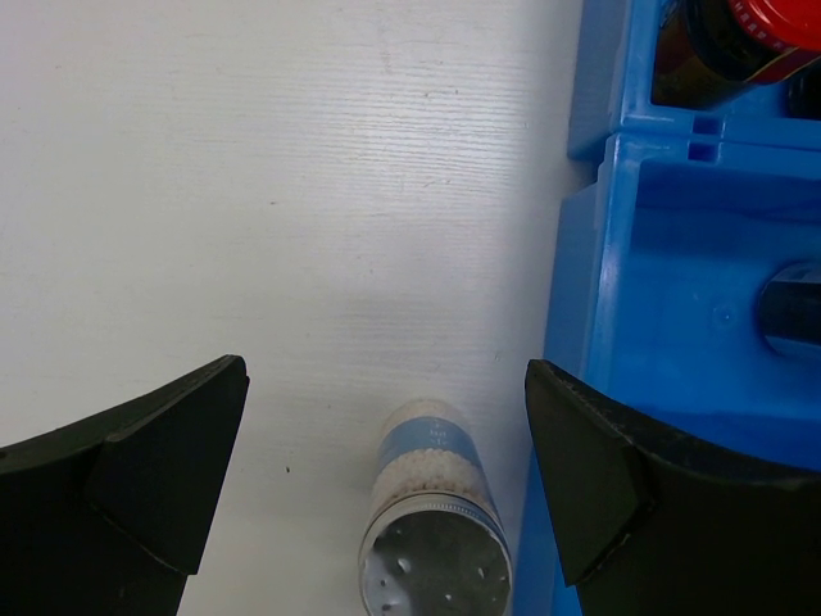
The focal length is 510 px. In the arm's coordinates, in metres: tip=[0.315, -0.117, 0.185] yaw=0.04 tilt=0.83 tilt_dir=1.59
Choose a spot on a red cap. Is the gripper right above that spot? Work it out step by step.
Red cap: pixel (776, 22)
Going straight down, the gripper lands at: (388, 324)
Gap right in the image ~ 0.136 m
Gap up in the image ~ 0.116 m
Image right, in the arm's axes = (cos(yaw), sin(yaw)) = (cos(0.04), sin(0.04)) = (0.999, 0.040)
Image up, in the arm's axes = (-sin(yaw), cos(yaw)) = (-0.040, 0.999)
Move = gap right * image right + gap up * image up = 0.136 * (0.999, 0.040) + 0.116 * (-0.040, 0.999) = (0.131, 0.121) m
Goal = tip + move = (0.315, -0.117) + (0.131, 0.121) = (0.446, 0.004) m
Distance to move = sqrt(0.131**2 + 0.121**2) = 0.178 m
Lined up (within 0.02 m)? 0.178 >= 0.02, so no
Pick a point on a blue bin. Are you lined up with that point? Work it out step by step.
Blue bin: pixel (620, 28)
Going straight down, the gripper lands at: (388, 324)
Gap right in the image ~ 0.098 m
Gap up in the image ~ 0.132 m
Image right, in the arm's axes = (cos(yaw), sin(yaw)) = (cos(0.04), sin(0.04)) = (0.999, 0.040)
Image up, in the arm's axes = (-sin(yaw), cos(yaw)) = (-0.040, 0.999)
Move = gap right * image right + gap up * image up = 0.098 * (0.999, 0.040) + 0.132 * (-0.040, 0.999) = (0.093, 0.136) m
Goal = tip + move = (0.315, -0.117) + (0.093, 0.136) = (0.408, 0.019) m
Distance to move = sqrt(0.093**2 + 0.136**2) = 0.165 m
Lined up (within 0.02 m)? 0.165 >= 0.02, so no
